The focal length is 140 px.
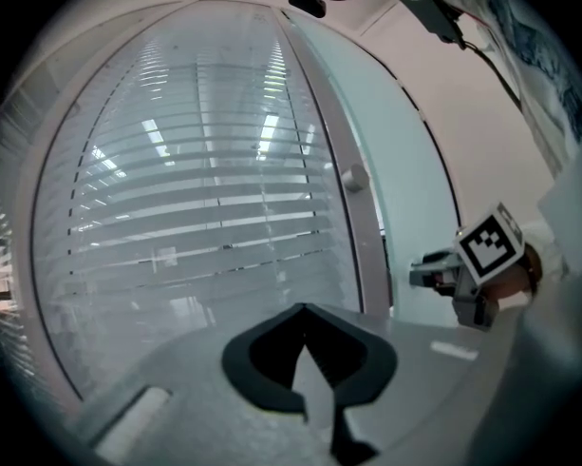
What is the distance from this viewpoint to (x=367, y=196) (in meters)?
0.167

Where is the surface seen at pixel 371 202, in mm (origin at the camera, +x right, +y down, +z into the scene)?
(104, -40, 168)

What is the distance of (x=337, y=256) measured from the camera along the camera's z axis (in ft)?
0.521

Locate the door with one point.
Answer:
[401, 164]

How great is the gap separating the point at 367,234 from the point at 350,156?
0.347 ft

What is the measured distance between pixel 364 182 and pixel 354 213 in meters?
0.041

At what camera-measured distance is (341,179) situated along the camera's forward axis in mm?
159

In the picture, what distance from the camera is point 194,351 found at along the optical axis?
0.362 ft

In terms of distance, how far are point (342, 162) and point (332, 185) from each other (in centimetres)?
3.7

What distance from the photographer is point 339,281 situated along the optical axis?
15.7 cm

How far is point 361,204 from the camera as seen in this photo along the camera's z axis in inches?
6.44

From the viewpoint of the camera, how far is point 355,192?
6.40 inches

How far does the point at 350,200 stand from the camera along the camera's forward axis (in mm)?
160

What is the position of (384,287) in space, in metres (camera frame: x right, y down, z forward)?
(0.119, 0.071, 0.158)

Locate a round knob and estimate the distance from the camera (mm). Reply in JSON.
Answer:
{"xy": [353, 178], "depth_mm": 153}
